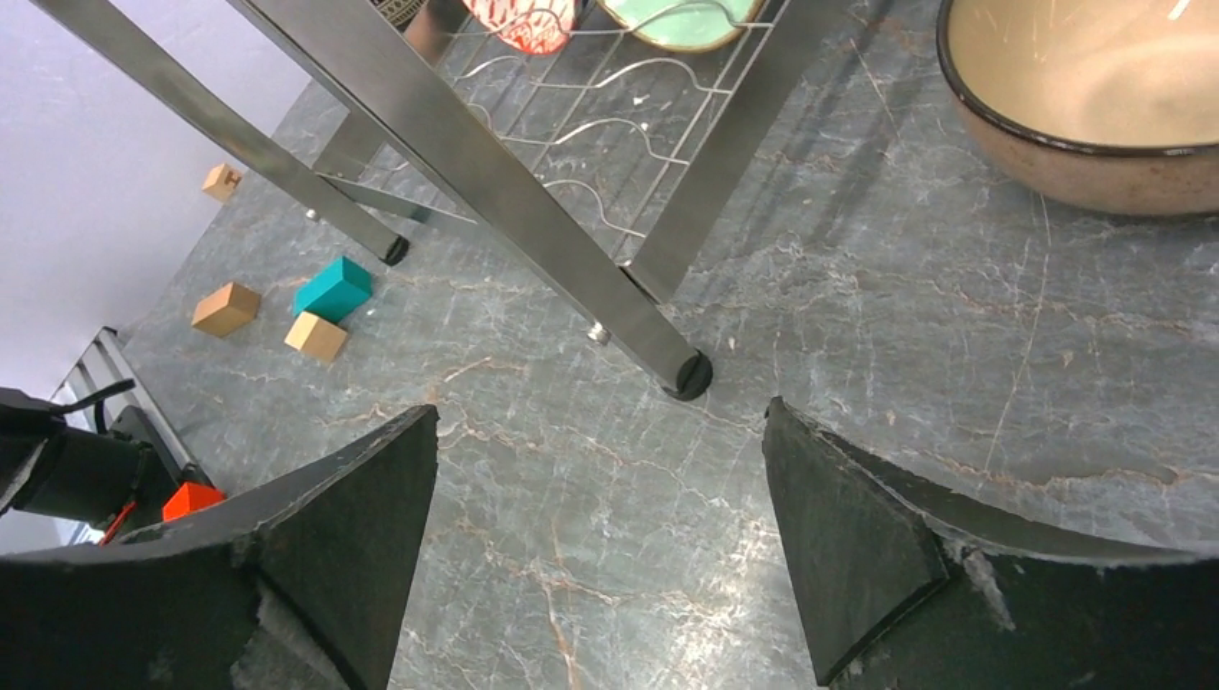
Query: Give your best guess for how wide the teal block is. No need to be exact.
Result: 46 mm
Query: Tell me the distance from the viewpoint to the teal block. No need to be exact.
Result: 424 mm
Query: Camera distance of the tan bowl? No need to be exact.
Result: 226 mm
Query: How far would I have to move to get from the teal block at x=332, y=295 to the tan bowl at x=1081, y=78 in a straight line? No need to be exact.
Result: 418 mm
